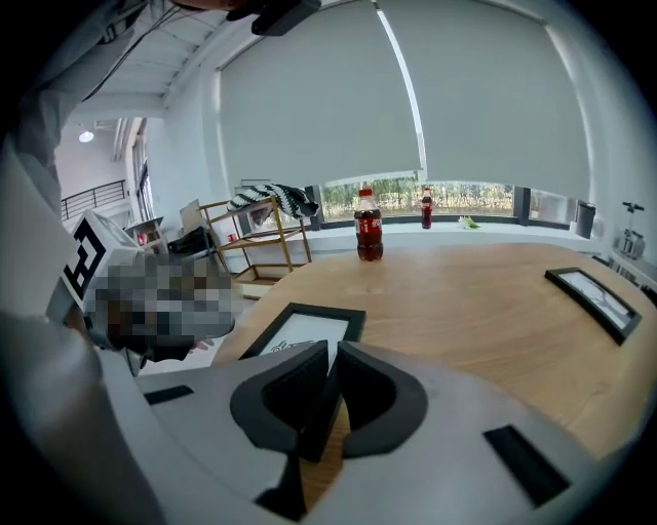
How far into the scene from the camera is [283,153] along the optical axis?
3.503 ft

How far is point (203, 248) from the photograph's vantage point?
128.8cm

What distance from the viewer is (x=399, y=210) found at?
44.31 inches

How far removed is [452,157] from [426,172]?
208 mm

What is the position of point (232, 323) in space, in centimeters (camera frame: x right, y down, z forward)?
(-11.1, 6.4, 14.6)

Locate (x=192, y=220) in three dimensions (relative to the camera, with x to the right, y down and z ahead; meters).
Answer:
(-1.741, -0.548, 1.480)

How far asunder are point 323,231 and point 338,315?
111.1 centimetres

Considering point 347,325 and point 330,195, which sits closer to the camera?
point 347,325

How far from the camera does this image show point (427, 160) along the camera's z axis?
793mm

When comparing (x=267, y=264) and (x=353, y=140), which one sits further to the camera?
(x=267, y=264)

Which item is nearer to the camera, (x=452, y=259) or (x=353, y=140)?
(x=452, y=259)

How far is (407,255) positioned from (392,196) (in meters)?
0.936

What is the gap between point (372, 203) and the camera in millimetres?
317

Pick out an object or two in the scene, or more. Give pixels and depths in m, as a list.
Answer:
- cola bottle [369, 225]: 0.316 m

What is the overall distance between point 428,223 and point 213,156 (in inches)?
81.19

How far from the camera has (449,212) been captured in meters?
0.991

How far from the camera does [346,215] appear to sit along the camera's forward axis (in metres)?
1.288

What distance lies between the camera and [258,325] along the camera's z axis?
0.208 m
